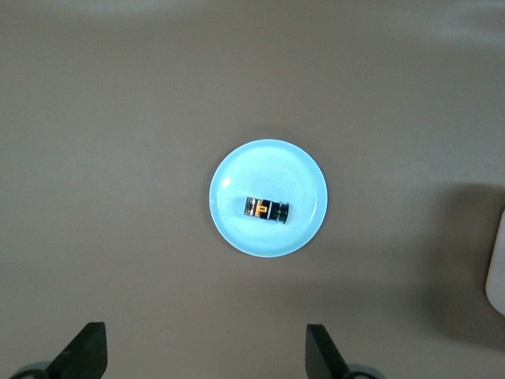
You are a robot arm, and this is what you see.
Question: Which one, up or down in the camera frame, makes the tool point straight at the blue plate at (273, 170)? Answer in a sentence.
Answer: Move up in the image.

Question: Looking at the image, how far left or right of the fingertips is the blue plate at (273, 170), in centimeters? Answer in a sentence.
Answer: It comes to 8.4 cm right.

Question: depth from camera for the blue plate at (273, 170)
(in centimeters) Tell me briefly.
Answer: Around 54.5 cm.

